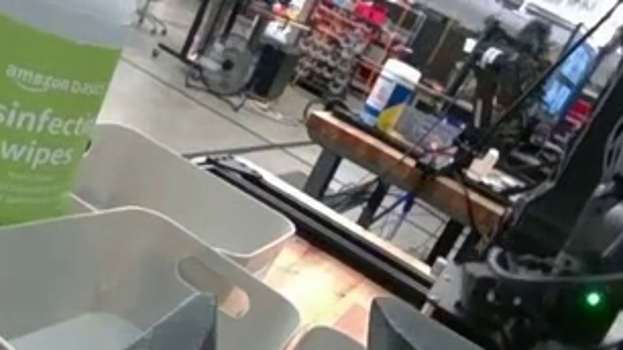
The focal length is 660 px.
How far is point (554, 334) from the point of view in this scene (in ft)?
1.597

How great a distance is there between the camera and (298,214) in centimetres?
82.9

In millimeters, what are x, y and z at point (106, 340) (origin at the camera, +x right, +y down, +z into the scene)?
(-133, 107, 410)

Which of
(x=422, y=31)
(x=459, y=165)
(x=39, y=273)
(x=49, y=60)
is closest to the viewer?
(x=49, y=60)

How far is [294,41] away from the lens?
5.119 m

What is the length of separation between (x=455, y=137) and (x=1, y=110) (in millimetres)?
1885

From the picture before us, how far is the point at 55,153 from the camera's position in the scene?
1.090ft

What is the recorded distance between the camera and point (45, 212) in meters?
0.349

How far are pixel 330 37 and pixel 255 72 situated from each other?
2.053ft

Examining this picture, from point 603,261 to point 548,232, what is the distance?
0.259m

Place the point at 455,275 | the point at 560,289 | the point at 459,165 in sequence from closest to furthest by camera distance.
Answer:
the point at 560,289 < the point at 455,275 < the point at 459,165

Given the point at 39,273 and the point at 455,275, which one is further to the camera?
the point at 455,275

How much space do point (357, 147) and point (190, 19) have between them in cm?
355.9

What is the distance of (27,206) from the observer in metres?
0.334

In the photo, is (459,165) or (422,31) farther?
(422,31)

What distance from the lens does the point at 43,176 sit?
33.4 centimetres

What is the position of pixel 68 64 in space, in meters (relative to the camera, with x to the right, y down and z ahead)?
(-0.117, -0.054, 0.311)

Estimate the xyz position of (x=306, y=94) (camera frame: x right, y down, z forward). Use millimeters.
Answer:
(-56, -628, 5306)

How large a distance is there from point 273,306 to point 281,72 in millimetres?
4758

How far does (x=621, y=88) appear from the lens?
67.7 centimetres

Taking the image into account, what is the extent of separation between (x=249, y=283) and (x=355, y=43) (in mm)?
4834

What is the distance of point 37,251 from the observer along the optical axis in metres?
0.353

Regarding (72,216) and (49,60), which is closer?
(49,60)
